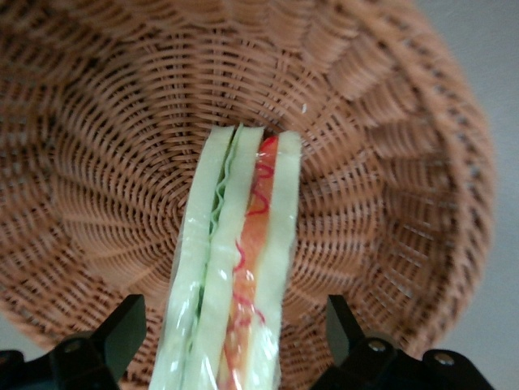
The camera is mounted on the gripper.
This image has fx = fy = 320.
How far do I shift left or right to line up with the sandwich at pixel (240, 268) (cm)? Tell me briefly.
0.3cm right, roughly.
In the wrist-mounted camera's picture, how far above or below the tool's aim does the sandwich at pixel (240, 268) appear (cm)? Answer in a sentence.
Jog 2.8cm up.
